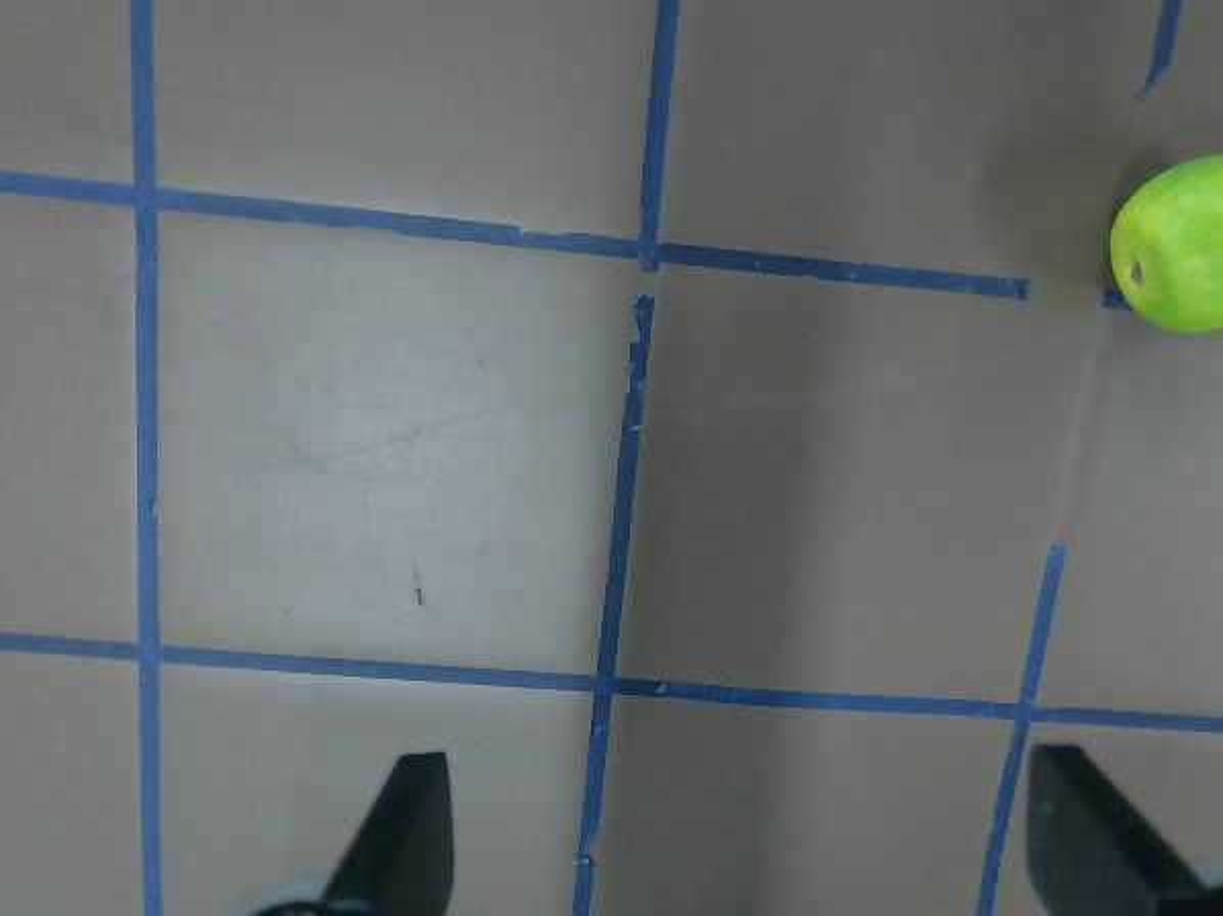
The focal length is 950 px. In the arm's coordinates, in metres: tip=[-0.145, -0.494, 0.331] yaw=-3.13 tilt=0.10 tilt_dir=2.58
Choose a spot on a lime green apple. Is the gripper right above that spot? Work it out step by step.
Lime green apple: pixel (1211, 240)
Where the gripper would land: (635, 434)
Offset right in the picture ≈ 0.253 m
Offset up in the picture ≈ 0.091 m
Picture right, in the arm's axes = (cos(yaw), sin(yaw)) = (cos(-3.13), sin(-3.13)) = (-1.000, -0.012)
Picture up, in the arm's axes = (-sin(yaw), cos(yaw)) = (0.012, -1.000)
Move = offset right × picture right + offset up × picture up = 0.253 × (-1.000, -0.012) + 0.091 × (0.012, -1.000) = (-0.252, -0.094) m
Target = tip + move = (-0.145, -0.494) + (-0.252, -0.094) = (-0.397, -0.588) m
Length of the move = √((-0.252)² + (-0.094)²) = 0.269 m
Lined up (within 0.02 m)? 0.269 ≥ 0.02, so no
